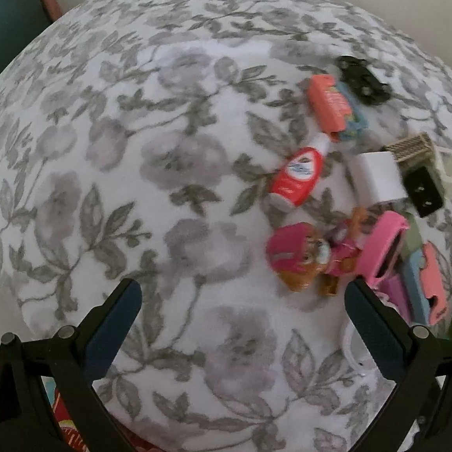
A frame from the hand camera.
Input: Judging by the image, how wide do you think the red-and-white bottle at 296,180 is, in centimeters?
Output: My estimate is 2.7 cm.
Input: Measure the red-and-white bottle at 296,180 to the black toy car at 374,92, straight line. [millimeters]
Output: approx 142 mm
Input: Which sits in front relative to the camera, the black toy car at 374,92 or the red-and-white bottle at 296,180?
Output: The red-and-white bottle is nearer.
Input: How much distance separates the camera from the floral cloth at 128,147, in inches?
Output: I'd say 7.6 in.
